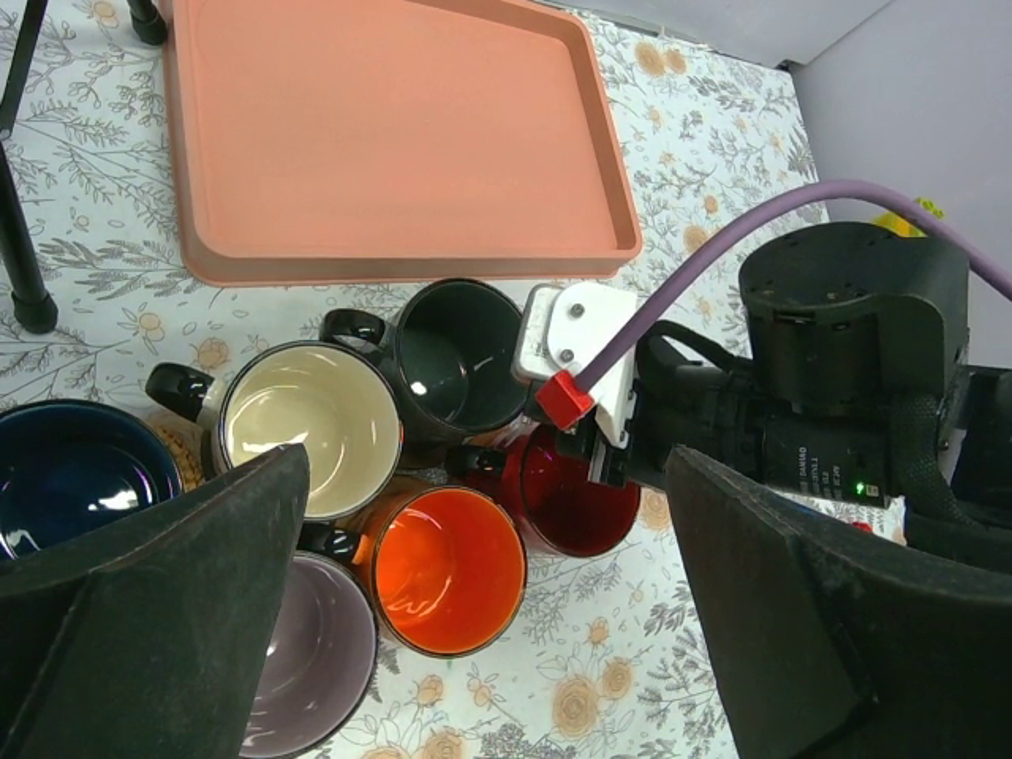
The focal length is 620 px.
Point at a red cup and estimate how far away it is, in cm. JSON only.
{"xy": [566, 514], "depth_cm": 40.8}
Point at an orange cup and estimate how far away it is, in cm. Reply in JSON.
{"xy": [437, 554], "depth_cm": 40.3}
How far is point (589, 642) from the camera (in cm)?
46.2
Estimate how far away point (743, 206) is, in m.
0.665
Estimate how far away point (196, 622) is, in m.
0.095
